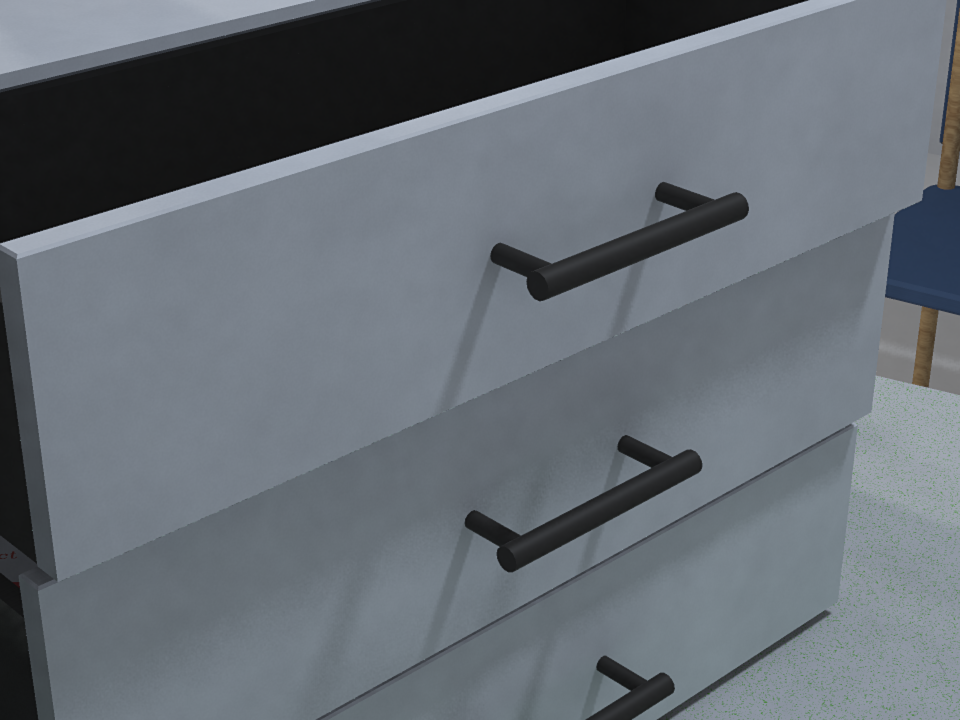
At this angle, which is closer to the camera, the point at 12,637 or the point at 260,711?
the point at 12,637

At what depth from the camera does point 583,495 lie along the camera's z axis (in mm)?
746

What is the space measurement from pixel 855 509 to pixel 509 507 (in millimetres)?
399

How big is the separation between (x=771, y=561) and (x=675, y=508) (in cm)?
11.3

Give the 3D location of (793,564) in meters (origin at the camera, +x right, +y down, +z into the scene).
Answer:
(0.161, 0.105, 0.905)

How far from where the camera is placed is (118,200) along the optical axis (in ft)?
2.42

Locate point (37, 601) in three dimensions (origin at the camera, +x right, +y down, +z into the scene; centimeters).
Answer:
(-14.1, 7.7, 56.2)

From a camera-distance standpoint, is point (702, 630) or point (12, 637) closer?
point (12, 637)

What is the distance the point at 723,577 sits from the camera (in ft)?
2.83

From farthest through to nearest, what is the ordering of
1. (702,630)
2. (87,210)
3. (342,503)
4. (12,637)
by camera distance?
(702,630), (87,210), (342,503), (12,637)

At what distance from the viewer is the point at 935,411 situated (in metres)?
1.16

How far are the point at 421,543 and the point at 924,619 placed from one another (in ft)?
1.25

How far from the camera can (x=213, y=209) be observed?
1.769 ft

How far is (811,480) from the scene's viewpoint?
0.89 metres

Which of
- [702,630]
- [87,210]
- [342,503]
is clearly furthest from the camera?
[702,630]

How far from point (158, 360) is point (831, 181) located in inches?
13.74

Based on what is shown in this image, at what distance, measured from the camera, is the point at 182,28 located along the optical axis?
67.0 cm

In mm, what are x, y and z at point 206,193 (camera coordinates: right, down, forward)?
(-84, -51, 539)

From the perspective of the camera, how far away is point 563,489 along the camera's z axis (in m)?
0.73

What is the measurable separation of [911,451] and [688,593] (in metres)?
0.32

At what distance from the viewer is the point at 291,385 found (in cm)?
58.7

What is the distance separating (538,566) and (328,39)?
0.25 m
